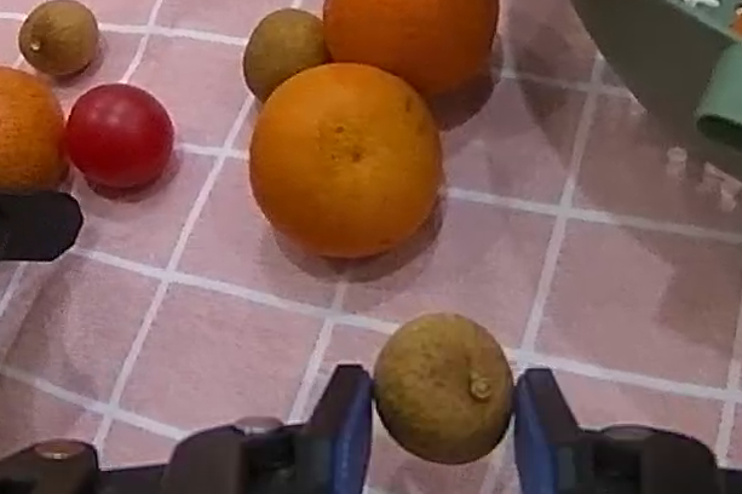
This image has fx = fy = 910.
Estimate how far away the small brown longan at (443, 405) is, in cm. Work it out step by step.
Actual size: about 2.4 cm
Edges: (443, 312), (443, 465)
Size in the image = 465 - 312 = 153 px
Depth = focal length * actual size / size in the image = 910 * 2.4 / 153 = 14.3 cm
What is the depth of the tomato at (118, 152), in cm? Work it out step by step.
Actual size: about 3.0 cm
Edges: (118, 84), (118, 195)
Size in the image = 195 - 84 = 111 px
Depth = focal length * actual size / size in the image = 910 * 3.0 / 111 = 24.6 cm
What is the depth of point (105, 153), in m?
0.23
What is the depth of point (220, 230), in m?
0.23
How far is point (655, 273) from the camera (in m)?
0.21
